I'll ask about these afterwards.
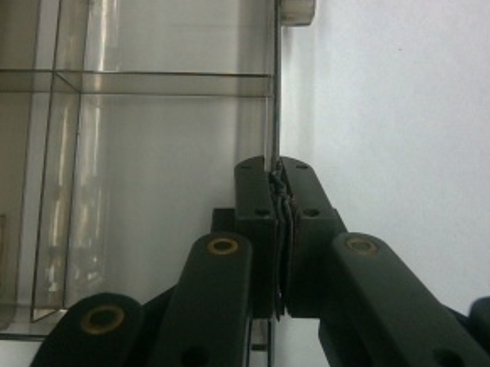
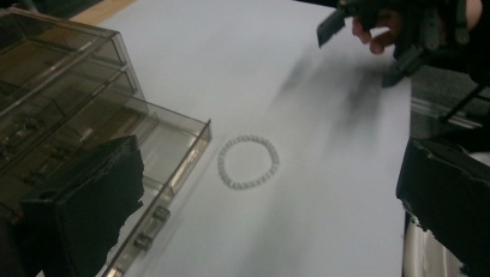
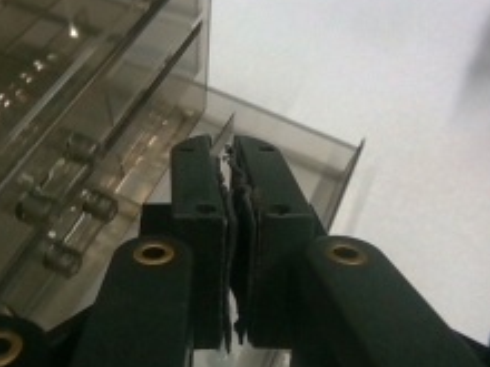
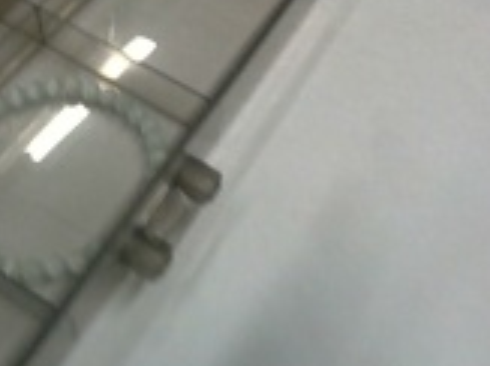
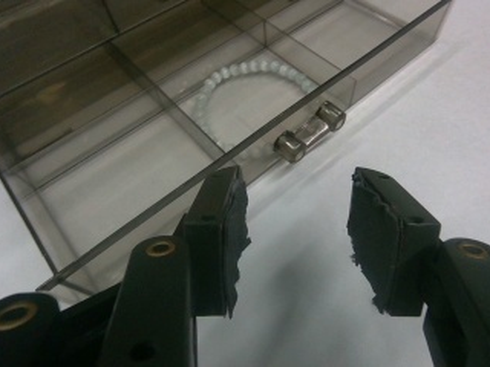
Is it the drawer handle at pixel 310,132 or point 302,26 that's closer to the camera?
the drawer handle at pixel 310,132
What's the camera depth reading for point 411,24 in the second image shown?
252 millimeters
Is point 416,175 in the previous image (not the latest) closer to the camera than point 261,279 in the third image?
no
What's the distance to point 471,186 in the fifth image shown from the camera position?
136 millimeters
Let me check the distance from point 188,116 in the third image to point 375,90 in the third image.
116 millimeters
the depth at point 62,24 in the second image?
242 millimeters
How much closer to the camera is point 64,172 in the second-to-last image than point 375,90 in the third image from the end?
117 millimeters
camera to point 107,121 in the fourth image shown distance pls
197 millimeters
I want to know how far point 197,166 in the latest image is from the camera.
156 millimeters
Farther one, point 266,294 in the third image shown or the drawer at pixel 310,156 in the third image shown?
the drawer at pixel 310,156 in the third image shown
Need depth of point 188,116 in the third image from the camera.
273 millimeters
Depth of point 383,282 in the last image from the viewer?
76 millimeters
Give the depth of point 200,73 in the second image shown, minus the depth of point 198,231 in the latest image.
287 millimeters
